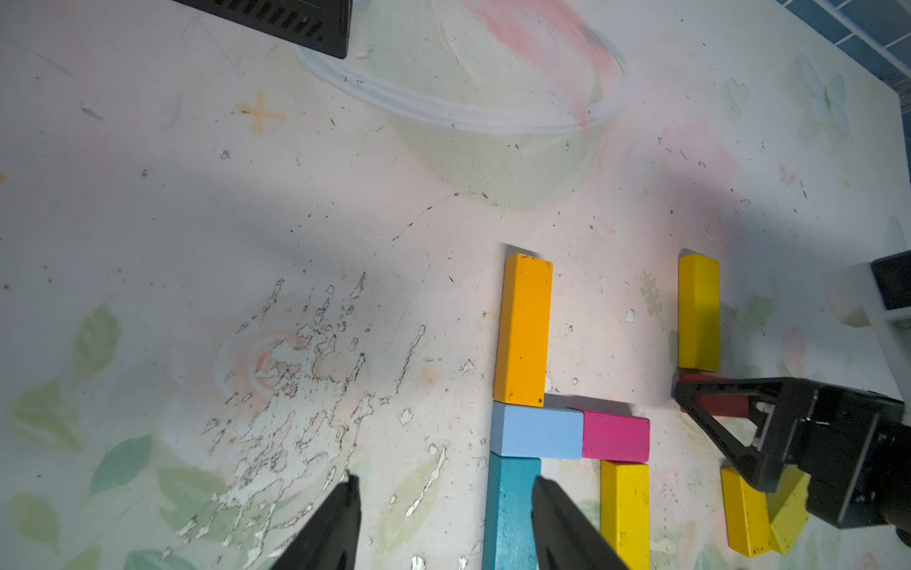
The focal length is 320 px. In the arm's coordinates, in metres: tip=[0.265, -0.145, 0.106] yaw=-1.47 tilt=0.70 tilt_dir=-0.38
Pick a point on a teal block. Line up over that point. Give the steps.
Teal block: pixel (511, 513)
Going straight down, the gripper lands at: (388, 414)
Error right in the image: about 0.072 m
Error up in the image: about -0.056 m
Image right, in the arm's axes = (cos(yaw), sin(yaw)) = (cos(-1.47), sin(-1.47)) = (0.101, -0.995)
Image up, in the arm's axes = (-sin(yaw), cos(yaw)) = (0.995, 0.101)
Move = error right * image right + error up * image up = 0.072 * (0.101, -0.995) + (-0.056) * (0.995, 0.101) = (-0.048, -0.077) m
New position = tip + move = (0.265, -0.145) + (-0.048, -0.077) = (0.217, -0.222) m
Length of the move = sqrt((-0.048)^2 + (-0.077)^2) = 0.091 m
Lined up before moving (within 0.02 m)? 0.091 >= 0.02, so no
